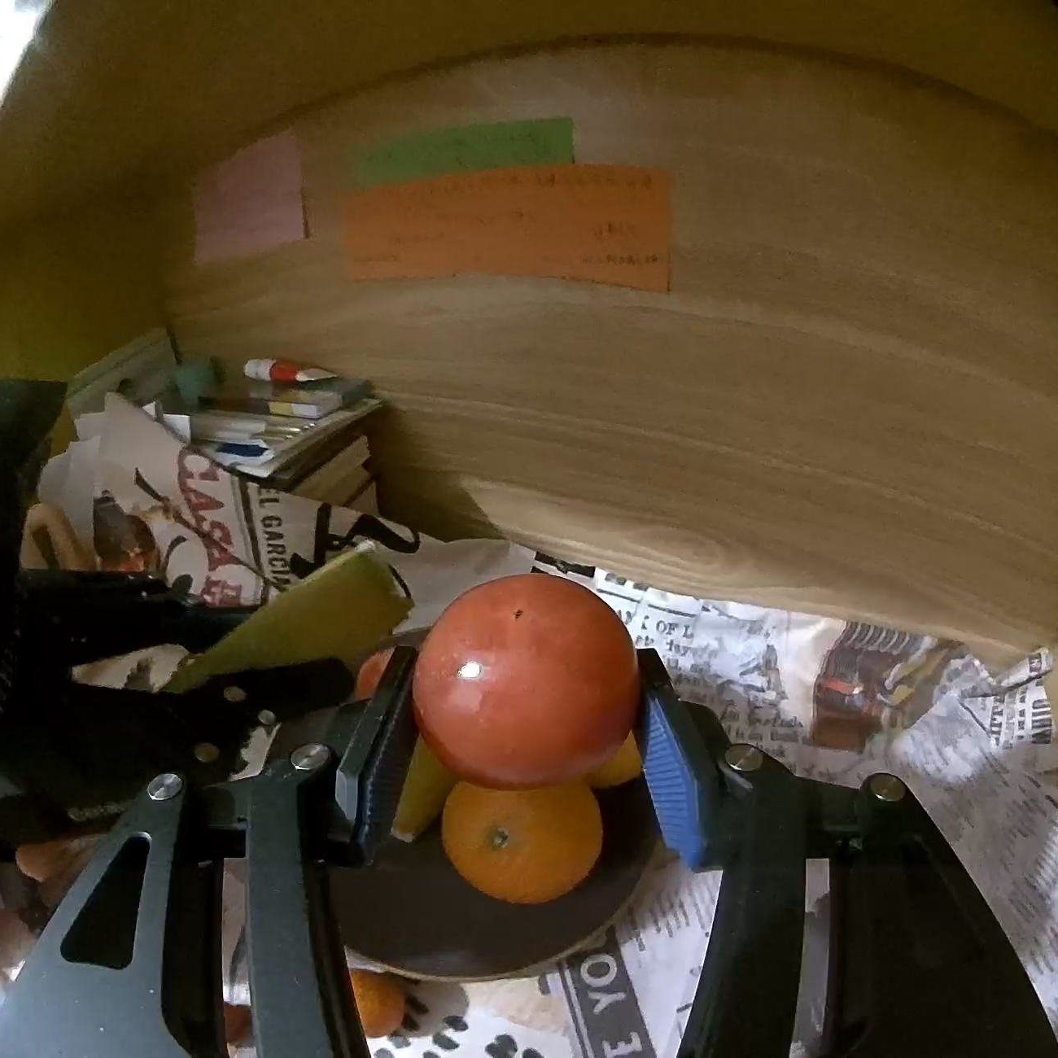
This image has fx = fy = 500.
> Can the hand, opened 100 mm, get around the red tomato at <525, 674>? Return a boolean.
true
